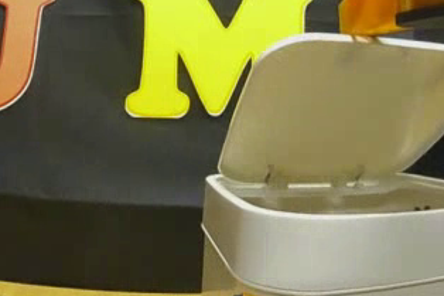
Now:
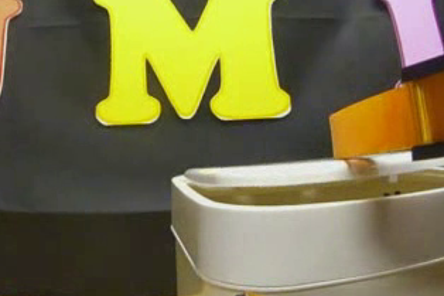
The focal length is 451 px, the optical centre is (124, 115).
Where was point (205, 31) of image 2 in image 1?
[238, 29]
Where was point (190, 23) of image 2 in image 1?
[224, 20]
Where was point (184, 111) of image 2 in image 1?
[213, 107]
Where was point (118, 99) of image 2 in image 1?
[148, 92]
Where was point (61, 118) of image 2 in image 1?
[90, 107]
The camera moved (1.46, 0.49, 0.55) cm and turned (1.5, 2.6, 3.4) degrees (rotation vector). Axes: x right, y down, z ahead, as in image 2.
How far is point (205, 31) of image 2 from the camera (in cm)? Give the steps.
In image 1: (238, 29)
Lens distortion: too large to triangulate
Estimated depth ~ 75.7 cm
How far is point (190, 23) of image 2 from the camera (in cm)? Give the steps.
In image 1: (224, 20)
Lens distortion: too large to triangulate
Estimated depth ~ 76.2 cm
